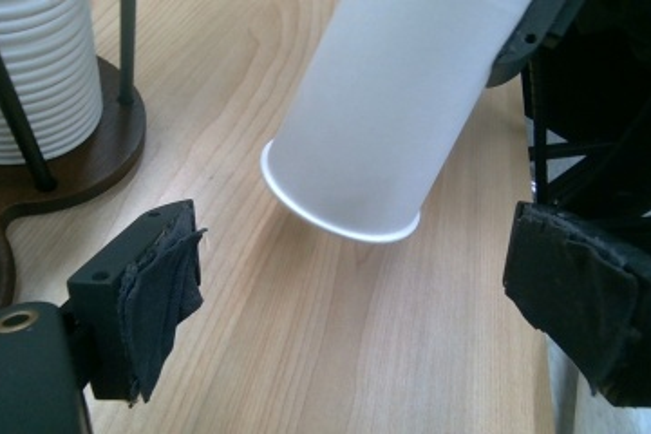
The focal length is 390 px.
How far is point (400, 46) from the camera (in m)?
0.124
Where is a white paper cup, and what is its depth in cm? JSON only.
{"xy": [396, 76], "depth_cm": 12.8}
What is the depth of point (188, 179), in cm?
21.2
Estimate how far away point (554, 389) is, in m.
0.226
